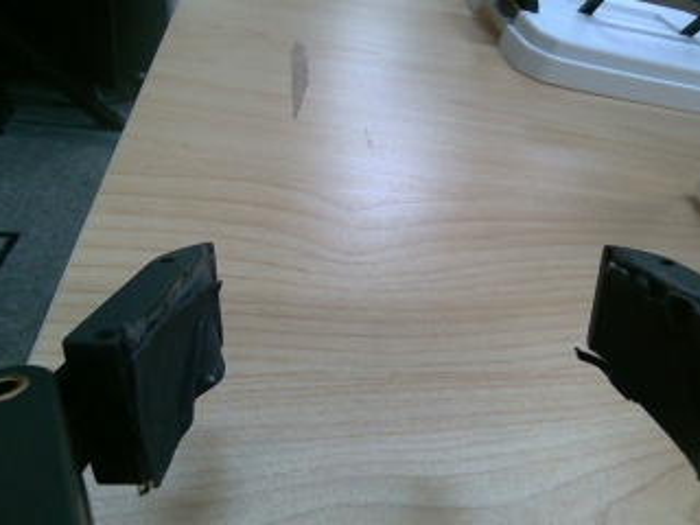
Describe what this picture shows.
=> Two worn black gripper jaws are held over a light wood-grain tabletop, with part of a white object at the top right and a dark floor to the left.
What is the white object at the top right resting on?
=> The wood-grain tabletop
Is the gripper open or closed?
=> The gripper is open, with a wide gap between its jaws.
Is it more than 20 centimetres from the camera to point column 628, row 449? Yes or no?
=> no
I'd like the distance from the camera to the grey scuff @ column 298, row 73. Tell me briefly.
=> Approximately 26.2 centimetres.
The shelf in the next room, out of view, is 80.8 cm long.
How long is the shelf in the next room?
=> 80.8 cm
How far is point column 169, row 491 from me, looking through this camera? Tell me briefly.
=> About 10.7 centimetres from the camera.
